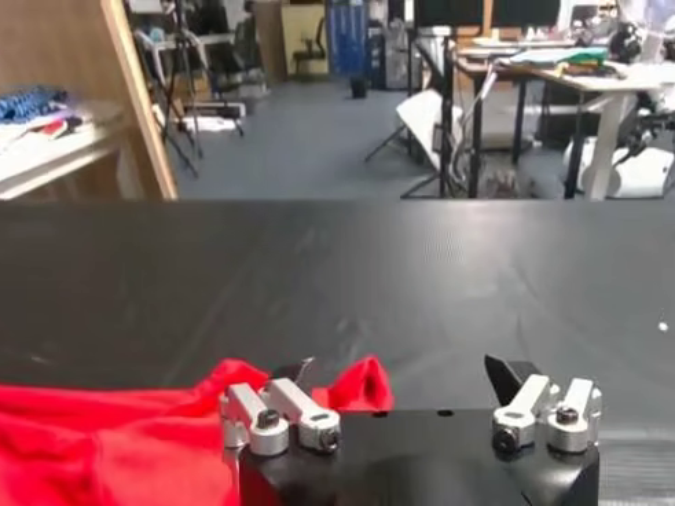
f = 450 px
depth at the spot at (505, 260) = 42.2 centimeters
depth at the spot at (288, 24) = 660.3 centimeters
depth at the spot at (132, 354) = 34.9 centimeters
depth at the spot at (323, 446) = 15.0 centimeters
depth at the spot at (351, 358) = 32.2 centimeters
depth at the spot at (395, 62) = 580.0 centimeters
